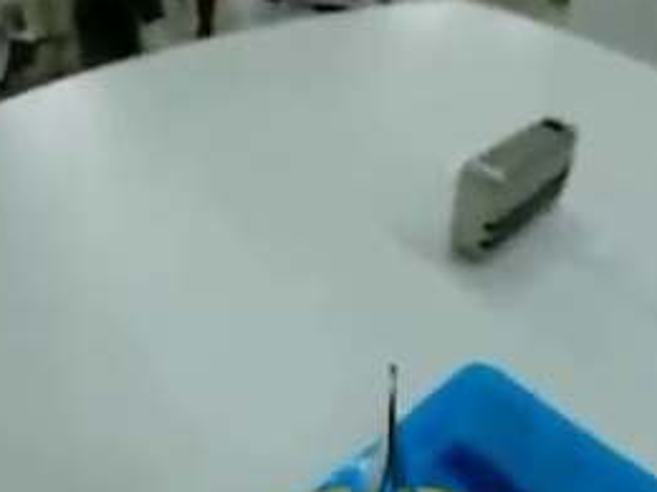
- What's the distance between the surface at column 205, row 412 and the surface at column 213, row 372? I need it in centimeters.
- 2.5 cm
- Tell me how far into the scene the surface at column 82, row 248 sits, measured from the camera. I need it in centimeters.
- 34.2 cm
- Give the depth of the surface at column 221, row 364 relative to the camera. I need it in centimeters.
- 27.2 cm
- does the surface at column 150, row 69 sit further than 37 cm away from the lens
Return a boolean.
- true
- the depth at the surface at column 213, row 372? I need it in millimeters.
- 268 mm
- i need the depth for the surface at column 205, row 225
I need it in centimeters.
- 36.4 cm
